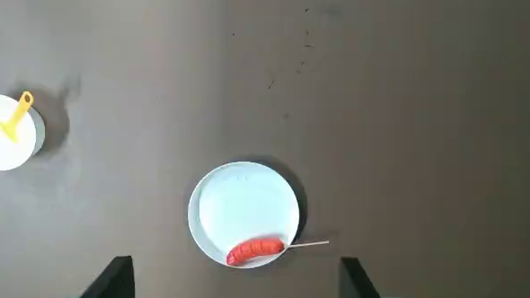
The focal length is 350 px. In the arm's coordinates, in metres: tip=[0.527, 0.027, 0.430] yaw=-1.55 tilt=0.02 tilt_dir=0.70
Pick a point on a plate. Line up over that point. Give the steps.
Plate: pixel (242, 202)
Going straight down, the gripper lands at: (256, 145)
Offset right in the picture ≈ -0.024 m
Offset up in the picture ≈ -0.096 m
Picture right, in the arm's axes = (cos(yaw), sin(yaw)) = (cos(-1.55), sin(-1.55)) = (0.021, -1.000)
Picture up, in the arm's axes = (-sin(yaw), cos(yaw)) = (1.000, 0.021)
Move = offset right × picture right + offset up × picture up = -0.024 × (0.021, -1.000) + (-0.096) × (1.000, 0.021) = (-0.097, 0.022) m
Goal = tip + move = (0.527, 0.027) + (-0.097, 0.022) = (0.430, 0.049) m
Distance to move = √((-0.097)² + 0.022²) = 0.099 m
Lined up before moving (within 0.02 m)? 0.099 ≥ 0.02, so no
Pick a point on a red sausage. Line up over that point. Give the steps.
Red sausage: pixel (260, 247)
Going straight down, the gripper lands at: (256, 145)
Offset right in the picture ≈ 0.006 m
Offset up in the picture ≈ -0.165 m
Picture right, in the arm's axes = (cos(yaw), sin(yaw)) = (cos(-1.55), sin(-1.55)) = (0.021, -1.000)
Picture up, in the arm's axes = (-sin(yaw), cos(yaw)) = (1.000, 0.021)
Move = offset right × picture right + offset up × picture up = 0.006 × (0.021, -1.000) + (-0.165) × (1.000, 0.021) = (-0.165, -0.009) m
Goal = tip + move = (0.527, 0.027) + (-0.165, -0.009) = (0.362, 0.018) m
Distance to move = √((-0.165)² + (-0.009)²) = 0.165 m
Lined up before moving (within 0.02 m)? 0.165 ≥ 0.02, so no
